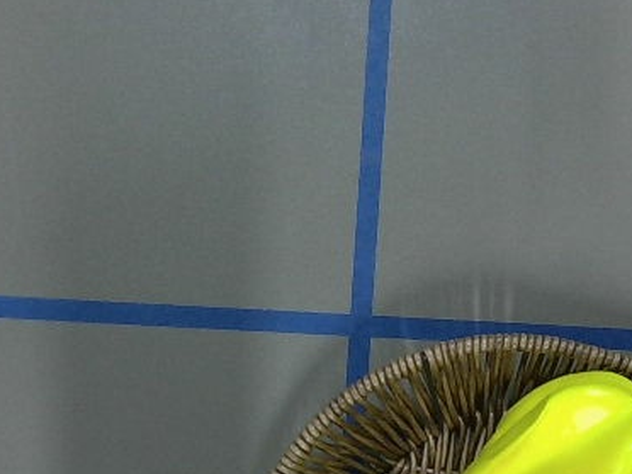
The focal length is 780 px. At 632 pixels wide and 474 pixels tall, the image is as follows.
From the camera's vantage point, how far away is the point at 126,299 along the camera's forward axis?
0.363 metres

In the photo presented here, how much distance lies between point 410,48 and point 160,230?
0.141 metres

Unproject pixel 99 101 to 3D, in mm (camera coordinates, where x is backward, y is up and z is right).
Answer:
(-369, 61, -97)

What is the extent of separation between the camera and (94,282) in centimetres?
36.5

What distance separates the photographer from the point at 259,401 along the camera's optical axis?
35.7 centimetres

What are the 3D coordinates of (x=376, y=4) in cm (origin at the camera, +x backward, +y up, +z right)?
(-36.3, 10.6, 2.8)

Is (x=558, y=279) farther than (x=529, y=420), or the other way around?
(x=558, y=279)

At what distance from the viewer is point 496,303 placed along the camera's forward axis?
352 mm

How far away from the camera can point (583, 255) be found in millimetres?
351

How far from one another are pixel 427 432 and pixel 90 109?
0.687ft

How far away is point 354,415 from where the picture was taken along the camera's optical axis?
32.0cm

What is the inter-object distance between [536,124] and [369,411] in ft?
0.496

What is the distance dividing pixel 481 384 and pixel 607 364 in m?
0.052

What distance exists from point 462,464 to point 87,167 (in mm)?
214

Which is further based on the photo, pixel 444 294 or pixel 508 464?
pixel 444 294

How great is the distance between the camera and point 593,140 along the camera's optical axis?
35.4 centimetres

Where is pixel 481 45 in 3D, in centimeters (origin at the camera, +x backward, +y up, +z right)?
(-35.9, 8.8, 7.6)

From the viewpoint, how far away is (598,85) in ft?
1.164

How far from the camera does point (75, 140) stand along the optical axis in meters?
0.368

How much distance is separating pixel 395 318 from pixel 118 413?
133 mm

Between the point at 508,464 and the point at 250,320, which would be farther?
the point at 250,320
